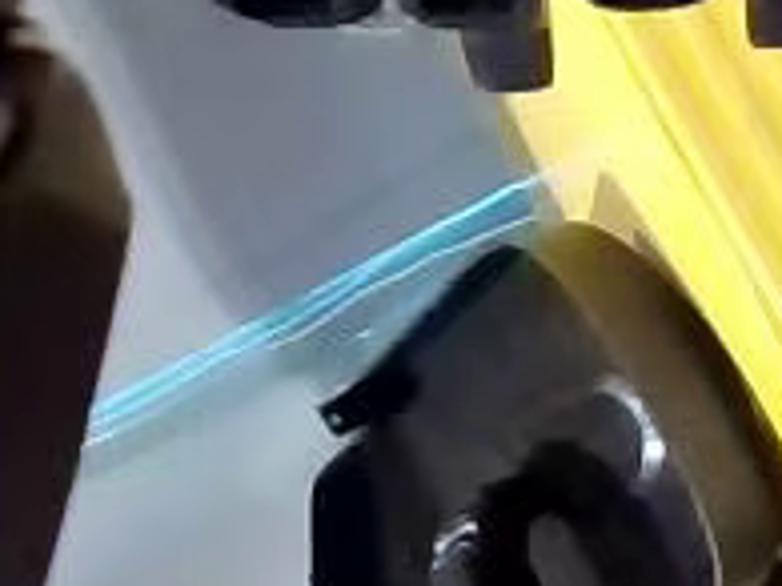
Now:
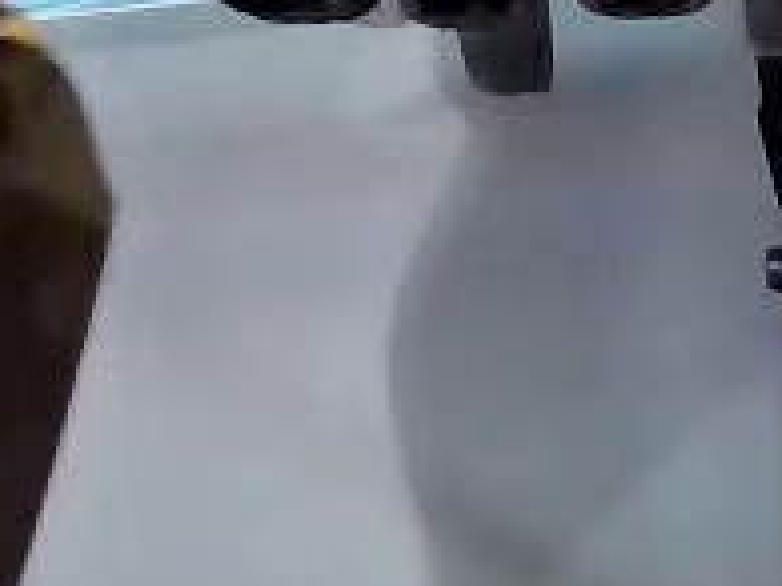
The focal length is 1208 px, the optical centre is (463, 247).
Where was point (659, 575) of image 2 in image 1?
out of view
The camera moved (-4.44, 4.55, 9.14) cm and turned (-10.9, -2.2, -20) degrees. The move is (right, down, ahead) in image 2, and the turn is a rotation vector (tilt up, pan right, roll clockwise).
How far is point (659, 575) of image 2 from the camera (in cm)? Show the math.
Same point in image 1: out of view, so can't triangulate
Depth by eye ≈ 69.4 cm
